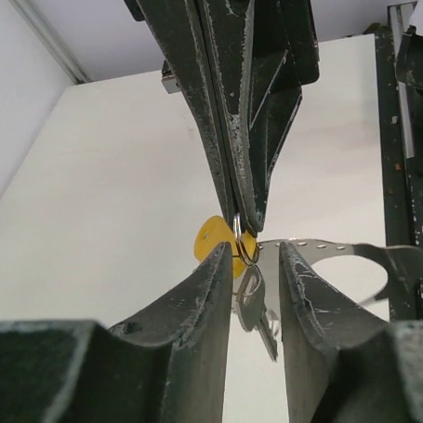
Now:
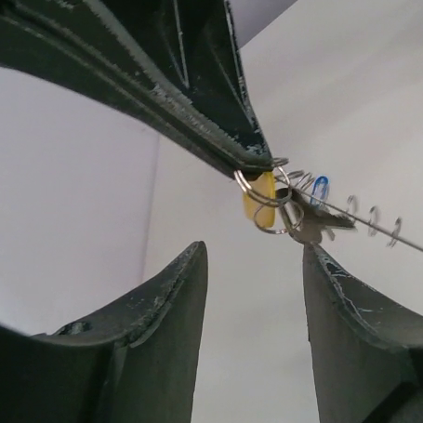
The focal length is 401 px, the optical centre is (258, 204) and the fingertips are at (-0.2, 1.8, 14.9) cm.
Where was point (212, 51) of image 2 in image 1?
[266, 117]
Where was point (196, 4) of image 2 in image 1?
[284, 78]
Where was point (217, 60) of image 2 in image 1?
[266, 126]
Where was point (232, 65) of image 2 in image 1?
[277, 140]
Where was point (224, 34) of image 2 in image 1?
[285, 113]
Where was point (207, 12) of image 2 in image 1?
[283, 88]
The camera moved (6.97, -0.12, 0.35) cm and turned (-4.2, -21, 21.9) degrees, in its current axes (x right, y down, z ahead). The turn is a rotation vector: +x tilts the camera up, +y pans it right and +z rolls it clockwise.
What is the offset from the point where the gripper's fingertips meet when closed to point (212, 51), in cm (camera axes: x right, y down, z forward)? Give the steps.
Match in image 1: (266, 117)
Lens distortion: small
Without the rotation = (266, 117) rotated by (4.2, 21, -21.9) degrees = (376, 54)
Parallax in x = 376 - 212 = 164 px
Pixels from centre = 376 - 258 = 118 px
Depth = (focal length * move right - pixels from centre * move ahead) / parallax = (401 * 6.97 - 118 * 0.35) / 164 = (2794.97 - 41.3) / 164 = 2753.67 / 164 = 16.8 cm
Right of the camera = (x - centre x) * depth / focal length = (212 - 258) * 16.8 / 401 = -1.9 cm
Down from the camera = (y - centre y) * depth / focal length = (51 - 204) * 16.8 / 401 = -6.4 cm
From the fingertips = (right, down, depth) - fingertips = (-1.9, -6.4, 16.8) - (-0.2, 1.8, 14.9) = (-1.7, -8.2, 1.9) cm
Between the fingers? no
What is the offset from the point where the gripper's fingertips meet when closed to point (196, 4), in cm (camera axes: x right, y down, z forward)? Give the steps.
Match in image 1: (284, 78)
Lens distortion: small
Without the rotation = (284, 78) rotated by (4.2, 21, -21.9) degrees = (379, 4)
Parallax in x = 379 - 196 = 183 px
Pixels from centre = 379 - 258 = 121 px
Depth = (focal length * move right - pixels from centre * move ahead) / parallax = (401 * 6.97 - 121 * 0.35) / 183 = (2794.97 - 42.35) / 183 = 2752.62 / 183 = 15.0 cm
Right of the camera = (x - centre x) * depth / focal length = (196 - 258) * 15.0 / 401 = -2.3 cm
Down from the camera = (y - centre y) * depth / focal length = (4 - 204) * 15.0 / 401 = -7.5 cm
From the fingertips = (right, down, depth) - fingertips = (-2.3, -7.5, 15.0) - (-0.2, 1.8, 14.9) = (-2.1, -9.3, 0.1) cm
Between the fingers? no
